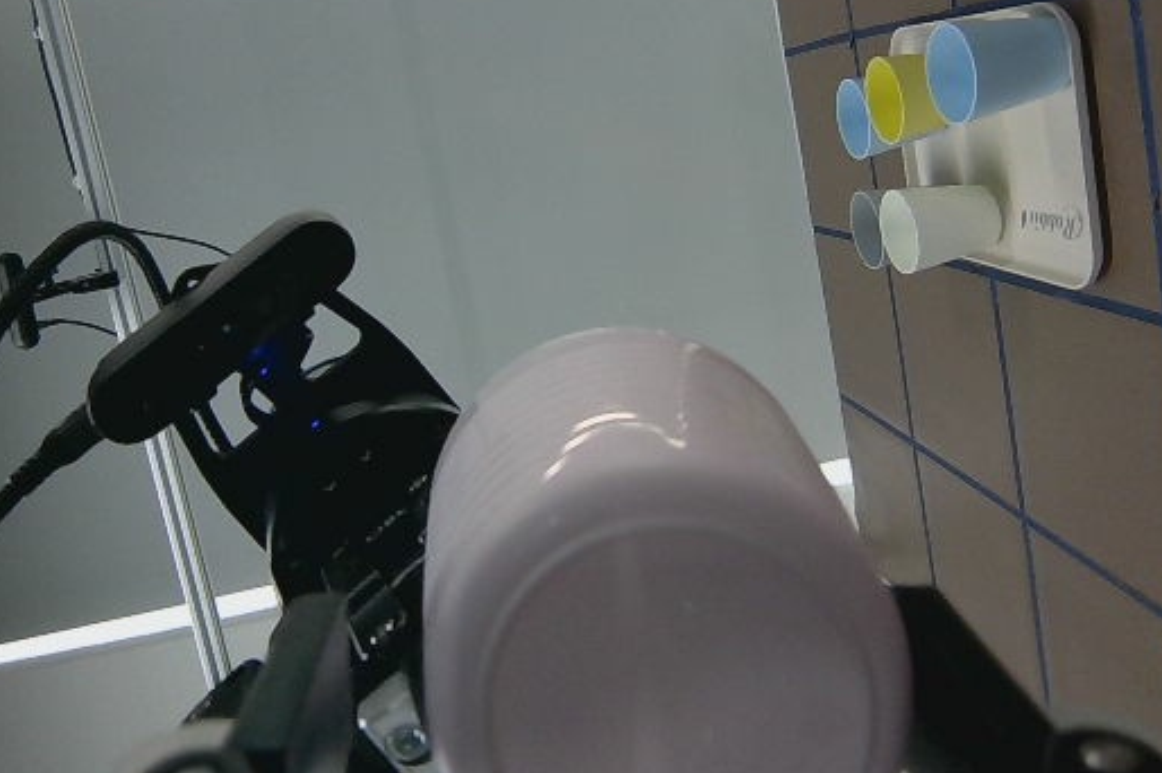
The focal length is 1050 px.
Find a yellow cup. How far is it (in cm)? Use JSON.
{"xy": [898, 91], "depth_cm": 88.7}
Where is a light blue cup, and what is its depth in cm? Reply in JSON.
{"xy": [989, 64], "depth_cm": 74.8}
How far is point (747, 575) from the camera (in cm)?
13.7
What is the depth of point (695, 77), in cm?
218.3
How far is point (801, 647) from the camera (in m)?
0.138
